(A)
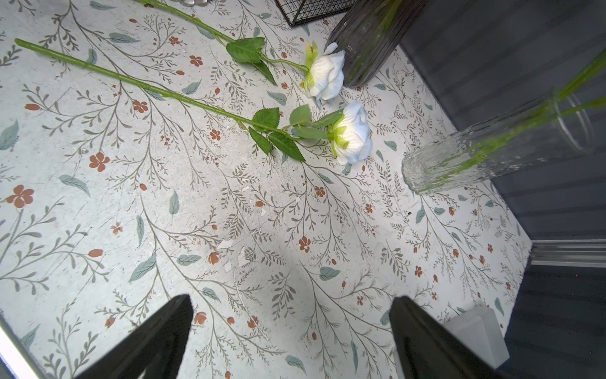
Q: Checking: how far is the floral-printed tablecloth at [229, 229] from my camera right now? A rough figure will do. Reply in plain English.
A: The depth is 257 millimetres.
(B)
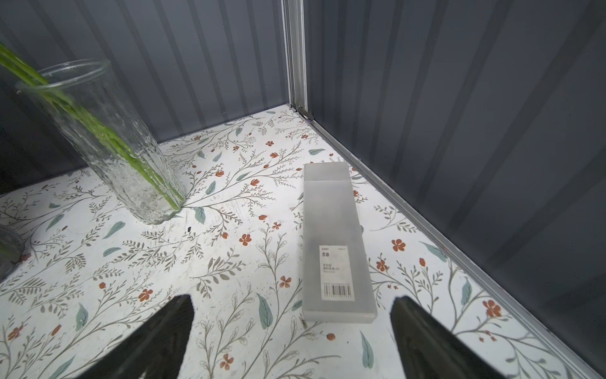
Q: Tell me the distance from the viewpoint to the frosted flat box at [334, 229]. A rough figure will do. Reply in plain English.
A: Depth: 259 millimetres.
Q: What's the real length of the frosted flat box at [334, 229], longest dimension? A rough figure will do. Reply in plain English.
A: around 210 millimetres
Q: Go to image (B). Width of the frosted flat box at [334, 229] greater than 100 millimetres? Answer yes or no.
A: No.
